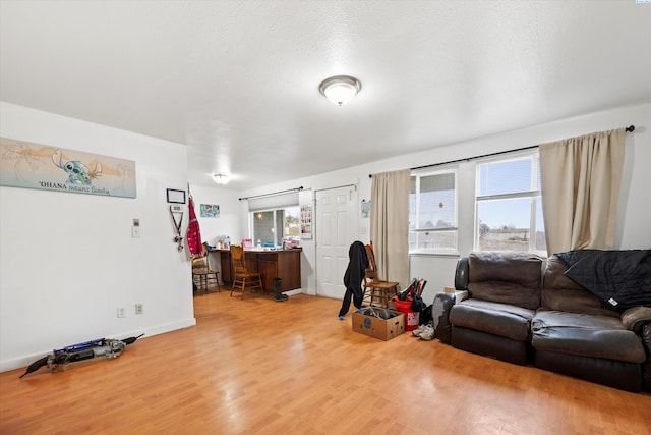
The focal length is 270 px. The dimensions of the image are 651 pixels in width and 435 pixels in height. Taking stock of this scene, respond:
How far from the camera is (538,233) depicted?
3.12 meters

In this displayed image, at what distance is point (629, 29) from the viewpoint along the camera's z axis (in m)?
1.60

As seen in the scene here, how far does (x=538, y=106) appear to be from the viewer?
260cm

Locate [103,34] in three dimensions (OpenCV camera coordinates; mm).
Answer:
(-1329, -1095, 1595)

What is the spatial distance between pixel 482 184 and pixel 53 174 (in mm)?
4846

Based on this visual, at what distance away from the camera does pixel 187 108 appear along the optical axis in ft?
8.38

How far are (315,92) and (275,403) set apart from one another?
2.43m

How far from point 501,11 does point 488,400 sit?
8.05 ft

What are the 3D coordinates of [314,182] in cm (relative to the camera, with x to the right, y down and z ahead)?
(-22, -70, 544)

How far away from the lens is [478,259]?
316 cm

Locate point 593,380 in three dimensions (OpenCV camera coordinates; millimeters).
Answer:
(2069, 1256, 2059)

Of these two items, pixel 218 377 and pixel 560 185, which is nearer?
pixel 218 377

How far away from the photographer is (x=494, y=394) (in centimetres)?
195

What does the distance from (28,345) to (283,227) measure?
4.43 meters

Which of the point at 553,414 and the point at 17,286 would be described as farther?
the point at 17,286

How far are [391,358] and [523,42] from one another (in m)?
2.68

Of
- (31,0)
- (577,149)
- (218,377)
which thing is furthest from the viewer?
(577,149)

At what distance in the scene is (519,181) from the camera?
10.7 ft

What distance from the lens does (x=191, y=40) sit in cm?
165

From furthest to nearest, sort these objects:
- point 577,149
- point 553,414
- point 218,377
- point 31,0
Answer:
point 577,149 → point 218,377 → point 553,414 → point 31,0

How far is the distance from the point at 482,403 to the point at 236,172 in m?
4.81

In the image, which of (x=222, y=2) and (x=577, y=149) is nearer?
(x=222, y=2)

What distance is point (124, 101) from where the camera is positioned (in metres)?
2.41
